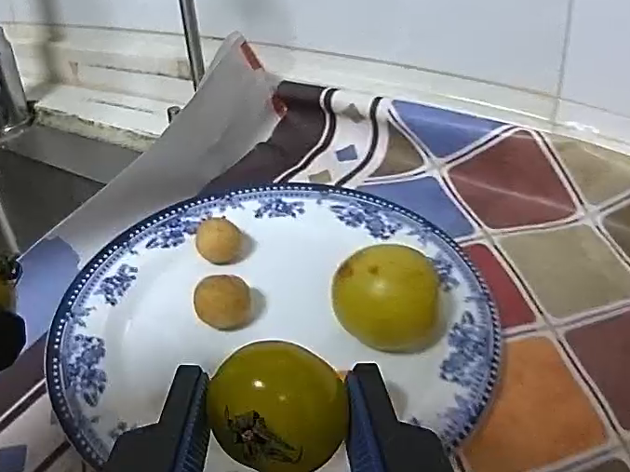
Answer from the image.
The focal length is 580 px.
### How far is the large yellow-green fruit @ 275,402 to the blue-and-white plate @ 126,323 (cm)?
The distance separating the large yellow-green fruit @ 275,402 and the blue-and-white plate @ 126,323 is roughly 19.6 cm.

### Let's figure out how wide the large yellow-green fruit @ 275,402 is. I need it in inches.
The width of the large yellow-green fruit @ 275,402 is 1.1 in.

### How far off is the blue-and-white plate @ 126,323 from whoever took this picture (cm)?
The depth of the blue-and-white plate @ 126,323 is 28.6 cm.

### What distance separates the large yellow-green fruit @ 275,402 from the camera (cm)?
The z-distance from the camera to the large yellow-green fruit @ 275,402 is 10.6 cm.

